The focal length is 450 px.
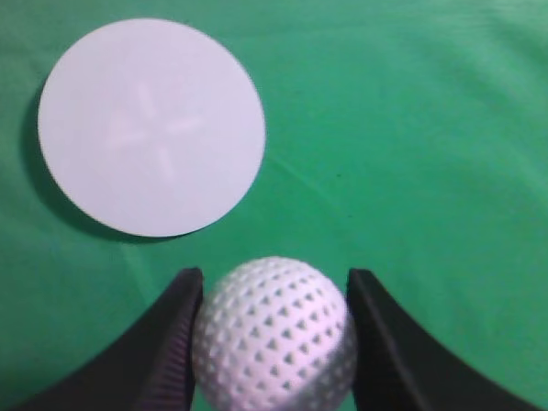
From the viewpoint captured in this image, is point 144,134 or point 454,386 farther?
point 144,134

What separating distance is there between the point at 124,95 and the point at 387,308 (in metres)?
0.20

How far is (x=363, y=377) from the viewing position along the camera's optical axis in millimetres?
100

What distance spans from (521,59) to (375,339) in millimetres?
212

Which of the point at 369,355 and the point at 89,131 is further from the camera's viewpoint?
the point at 89,131

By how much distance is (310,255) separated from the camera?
0.26 meters

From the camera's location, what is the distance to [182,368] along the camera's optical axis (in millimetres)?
91

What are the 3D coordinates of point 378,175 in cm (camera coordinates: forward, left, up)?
(25.2, -5.8, 1.7)

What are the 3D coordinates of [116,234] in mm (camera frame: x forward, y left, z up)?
(263, 92, -17)

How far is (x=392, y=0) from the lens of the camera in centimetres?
23.8

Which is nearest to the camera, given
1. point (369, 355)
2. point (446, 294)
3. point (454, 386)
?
point (454, 386)

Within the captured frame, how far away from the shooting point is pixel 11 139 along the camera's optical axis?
0.26m

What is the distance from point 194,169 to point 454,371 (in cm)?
19.5

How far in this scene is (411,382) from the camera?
0.07 metres

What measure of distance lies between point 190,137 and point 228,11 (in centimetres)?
7.1

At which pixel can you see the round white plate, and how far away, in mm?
[151, 126], 246 mm

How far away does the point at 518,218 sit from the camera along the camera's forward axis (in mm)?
252

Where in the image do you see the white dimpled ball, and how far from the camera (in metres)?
[274, 338], 0.096 metres

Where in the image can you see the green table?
(417, 148)

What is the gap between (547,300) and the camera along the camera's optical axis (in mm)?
258
